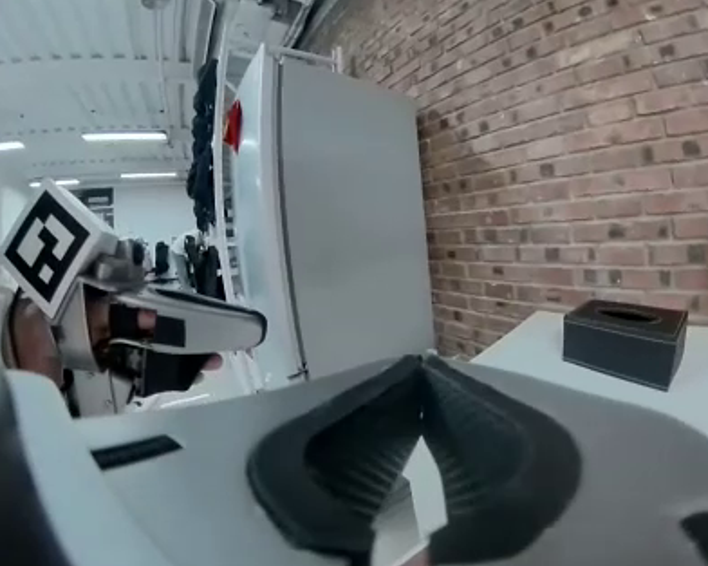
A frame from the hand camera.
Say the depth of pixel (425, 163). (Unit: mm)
937 mm
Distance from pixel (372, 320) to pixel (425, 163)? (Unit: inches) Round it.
24 in
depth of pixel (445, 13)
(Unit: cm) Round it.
67 cm
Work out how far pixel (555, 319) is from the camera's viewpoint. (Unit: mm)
609 mm
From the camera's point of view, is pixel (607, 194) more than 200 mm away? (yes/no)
yes
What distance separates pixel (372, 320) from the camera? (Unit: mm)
845 mm
